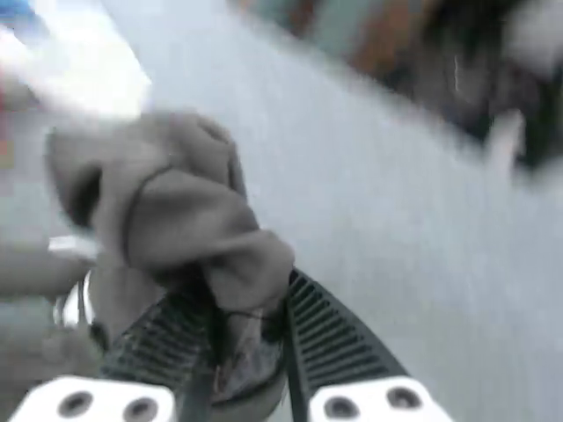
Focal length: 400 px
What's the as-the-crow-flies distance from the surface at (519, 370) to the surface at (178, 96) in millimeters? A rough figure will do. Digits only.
407
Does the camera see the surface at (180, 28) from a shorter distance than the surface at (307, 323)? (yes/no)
No
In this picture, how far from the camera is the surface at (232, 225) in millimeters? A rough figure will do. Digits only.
106
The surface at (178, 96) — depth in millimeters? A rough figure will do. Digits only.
388
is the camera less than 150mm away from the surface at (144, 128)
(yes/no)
Yes
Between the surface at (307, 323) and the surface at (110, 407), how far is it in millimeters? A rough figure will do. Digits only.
48
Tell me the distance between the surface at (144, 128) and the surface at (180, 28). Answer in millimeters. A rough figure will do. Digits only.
354
